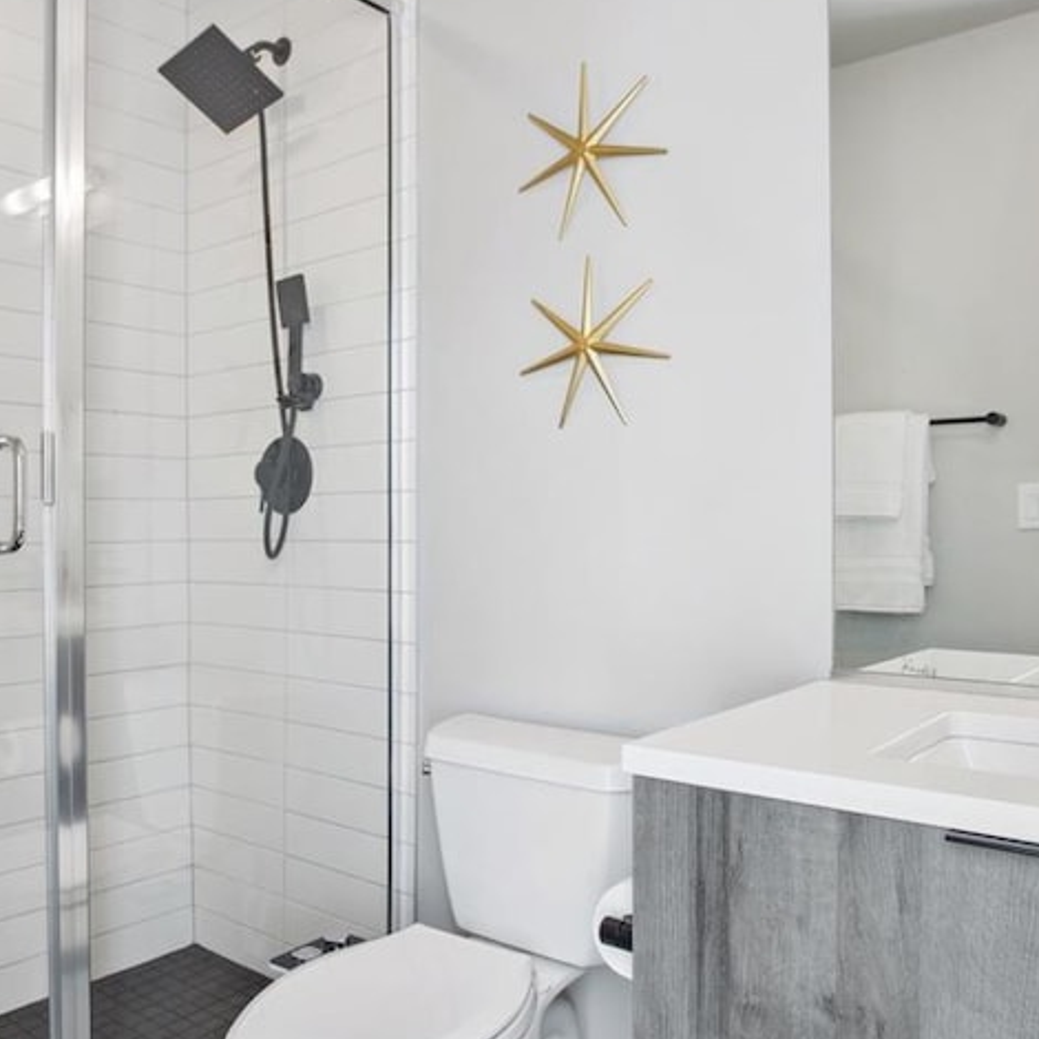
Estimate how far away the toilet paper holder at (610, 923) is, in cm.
153.5
